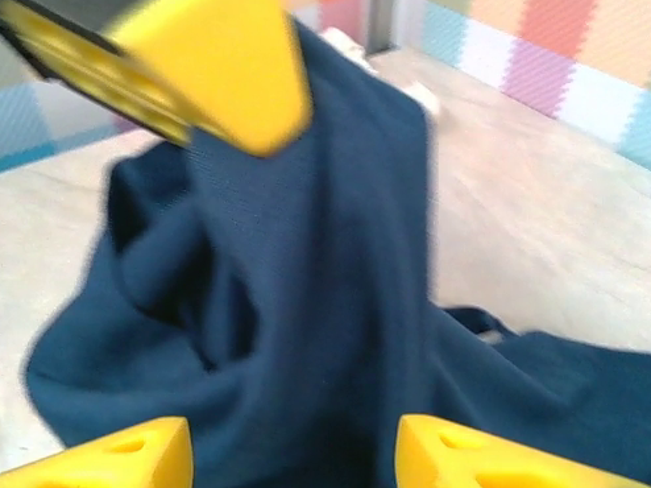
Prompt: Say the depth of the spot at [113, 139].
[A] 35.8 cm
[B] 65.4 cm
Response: B

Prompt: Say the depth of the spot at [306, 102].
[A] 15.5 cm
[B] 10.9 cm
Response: B

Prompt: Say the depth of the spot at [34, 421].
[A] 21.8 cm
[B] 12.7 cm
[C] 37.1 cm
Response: C

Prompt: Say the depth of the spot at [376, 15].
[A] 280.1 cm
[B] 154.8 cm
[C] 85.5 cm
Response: C

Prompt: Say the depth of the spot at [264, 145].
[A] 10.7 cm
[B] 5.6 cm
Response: A

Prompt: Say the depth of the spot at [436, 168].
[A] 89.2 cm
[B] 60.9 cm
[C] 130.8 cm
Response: B

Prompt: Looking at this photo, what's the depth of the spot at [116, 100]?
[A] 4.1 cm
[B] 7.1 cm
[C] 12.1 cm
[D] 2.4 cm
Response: C

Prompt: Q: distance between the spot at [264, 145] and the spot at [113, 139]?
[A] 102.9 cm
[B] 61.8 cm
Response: B

